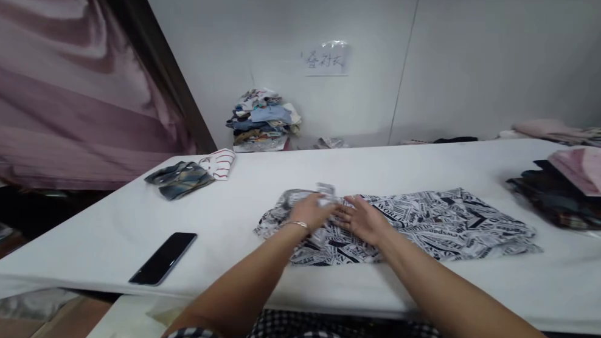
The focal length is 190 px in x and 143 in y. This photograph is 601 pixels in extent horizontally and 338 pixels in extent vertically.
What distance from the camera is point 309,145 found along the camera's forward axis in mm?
1712

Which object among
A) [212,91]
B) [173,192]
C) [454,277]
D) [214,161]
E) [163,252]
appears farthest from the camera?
[212,91]

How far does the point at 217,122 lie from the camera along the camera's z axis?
1.621 metres

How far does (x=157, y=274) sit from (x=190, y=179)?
460mm

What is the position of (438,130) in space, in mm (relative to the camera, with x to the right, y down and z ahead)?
(1127, -413, 1601)

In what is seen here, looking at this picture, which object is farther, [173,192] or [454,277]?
[173,192]

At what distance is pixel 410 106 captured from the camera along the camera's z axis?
147.1 centimetres

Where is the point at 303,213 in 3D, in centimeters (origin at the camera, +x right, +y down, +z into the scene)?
(0.5, 11.9, 37.4)

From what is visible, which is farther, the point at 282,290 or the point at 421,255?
the point at 282,290

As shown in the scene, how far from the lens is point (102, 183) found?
1.181m

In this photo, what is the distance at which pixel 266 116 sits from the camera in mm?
1271

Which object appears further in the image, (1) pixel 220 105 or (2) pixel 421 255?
(1) pixel 220 105

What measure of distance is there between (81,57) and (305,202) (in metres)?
1.675

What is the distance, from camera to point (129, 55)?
136.8 cm

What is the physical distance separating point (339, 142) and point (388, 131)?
0.398 metres

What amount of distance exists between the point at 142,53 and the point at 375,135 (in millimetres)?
2050

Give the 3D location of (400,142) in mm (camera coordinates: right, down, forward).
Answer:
(841, -294, 1638)

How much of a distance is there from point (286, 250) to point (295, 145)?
1.486 metres

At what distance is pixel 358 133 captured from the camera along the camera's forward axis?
1584 millimetres

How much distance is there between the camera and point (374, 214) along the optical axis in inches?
14.99

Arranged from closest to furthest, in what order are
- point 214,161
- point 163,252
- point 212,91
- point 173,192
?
point 163,252
point 173,192
point 214,161
point 212,91

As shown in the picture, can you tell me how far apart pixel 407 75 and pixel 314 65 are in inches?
25.04

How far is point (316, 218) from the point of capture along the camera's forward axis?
0.365 meters
